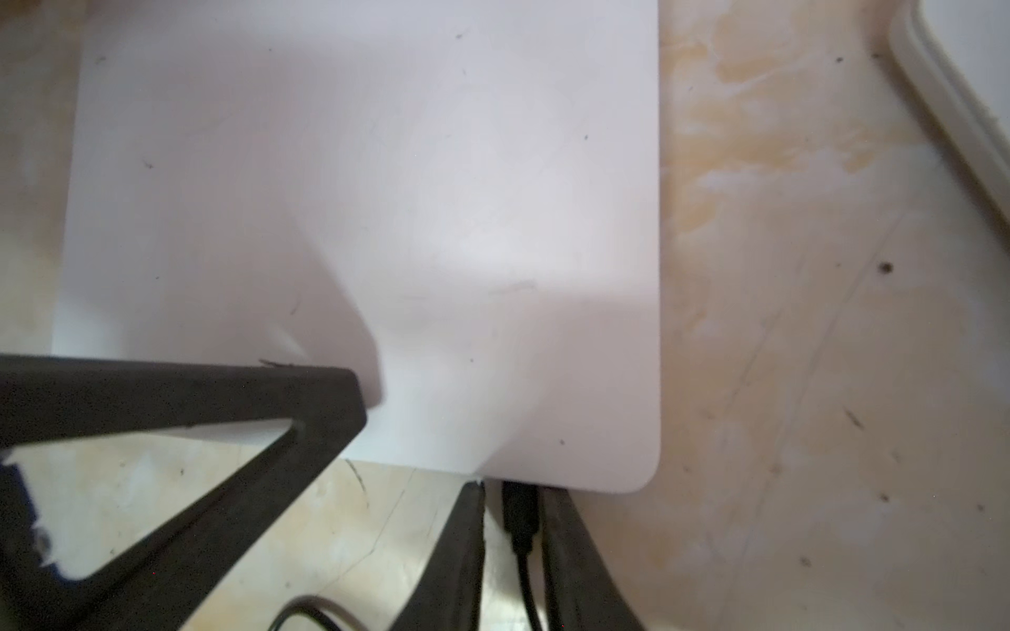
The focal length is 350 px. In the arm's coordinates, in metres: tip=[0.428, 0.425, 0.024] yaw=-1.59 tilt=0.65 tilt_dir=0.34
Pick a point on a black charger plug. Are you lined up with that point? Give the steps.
Black charger plug: at (519, 514)
Where the gripper would land if lowered vertically: (509, 512)
Offset right in the image ≈ 0.003 m
Offset up in the image ≈ 0.000 m
Image right, in the arm's axes = (cos(yaw), sin(yaw)) = (cos(-1.59), sin(-1.59)) = (-0.019, -1.000)
Image up, in the arm's axes = (-sin(yaw), cos(yaw)) = (1.000, -0.019)
Move = offset right × image right + offset up × image up = 0.003 × (-0.019, -1.000) + 0.000 × (1.000, -0.019) = (0.000, -0.003) m
Target = tip + move = (0.428, 0.425) + (0.000, -0.003) = (0.428, 0.422) m
Length of the move = √(0.000² + (-0.003)²) = 0.003 m
Lined up (within 0.02 m)? 0.003 < 0.02, so yes
